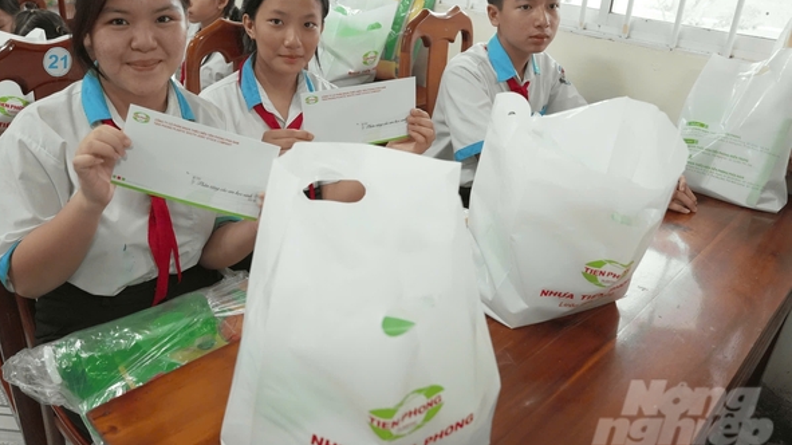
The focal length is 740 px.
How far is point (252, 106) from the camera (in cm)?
174.8
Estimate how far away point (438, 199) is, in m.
0.877
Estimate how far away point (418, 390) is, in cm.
81.6
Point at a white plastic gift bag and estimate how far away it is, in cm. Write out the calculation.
Location: (568, 203)
Edge pixels: (491, 315), (638, 103)
Size in pixels = √((638 - 491)² + (315 - 103)²) = 258 px
Actual size ≈ 40.8 cm
Distance from the camera = focal length × actual size / size in pixels = 740 × 40.8 / 258 = 117.0 cm
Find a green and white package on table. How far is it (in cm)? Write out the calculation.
Location: (129, 347)
Edge pixels: (22, 388), (244, 302)
Size in pixels = √((244 - 22)² + (388 - 302)²) = 238 px
Actual size ≈ 40.0 cm
Distance from the camera = focal length × actual size / size in pixels = 740 × 40.0 / 238 = 124.4 cm
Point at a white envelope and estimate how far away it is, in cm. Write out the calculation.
Location: (194, 164)
Edge pixels: (132, 146), (266, 184)
Size in pixels = √((266 - 132)² + (184 - 146)²) = 139 px
Actual size ≈ 20.6 cm
Distance from the camera = focal length × actual size / size in pixels = 740 × 20.6 / 139 = 109.7 cm
